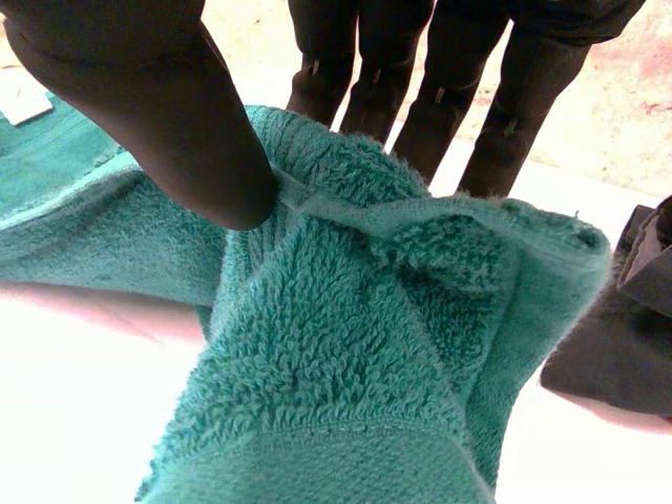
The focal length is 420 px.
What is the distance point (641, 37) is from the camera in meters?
0.493

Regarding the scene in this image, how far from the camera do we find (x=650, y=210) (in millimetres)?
358

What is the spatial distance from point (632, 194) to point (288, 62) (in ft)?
1.806

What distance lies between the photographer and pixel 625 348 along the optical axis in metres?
0.252

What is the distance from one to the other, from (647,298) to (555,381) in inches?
2.95

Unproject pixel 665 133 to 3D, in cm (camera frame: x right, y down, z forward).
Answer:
(42.7, -14.7, 52.5)

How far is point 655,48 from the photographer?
0.491m

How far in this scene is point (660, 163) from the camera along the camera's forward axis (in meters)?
0.542

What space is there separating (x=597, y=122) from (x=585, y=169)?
2.60 inches

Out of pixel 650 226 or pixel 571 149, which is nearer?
pixel 650 226

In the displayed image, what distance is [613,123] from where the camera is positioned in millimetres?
547

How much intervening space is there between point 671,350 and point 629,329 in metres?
0.024

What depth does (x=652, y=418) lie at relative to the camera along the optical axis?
0.259m

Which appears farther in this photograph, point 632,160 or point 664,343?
point 632,160

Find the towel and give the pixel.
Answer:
[347,348]

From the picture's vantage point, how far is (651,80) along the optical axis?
0.506m

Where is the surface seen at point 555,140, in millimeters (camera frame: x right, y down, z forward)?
(322, -156, 590)

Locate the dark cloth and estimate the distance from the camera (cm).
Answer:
(620, 336), 25.9 cm
